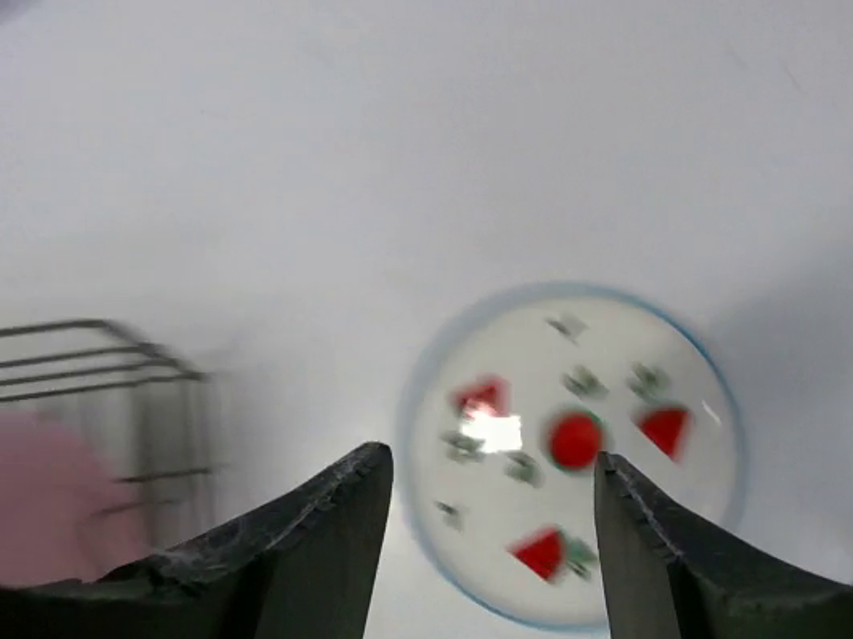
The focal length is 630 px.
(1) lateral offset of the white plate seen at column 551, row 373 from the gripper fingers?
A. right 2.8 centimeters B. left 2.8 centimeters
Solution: A
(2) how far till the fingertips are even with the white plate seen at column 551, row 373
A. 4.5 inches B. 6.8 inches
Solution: B
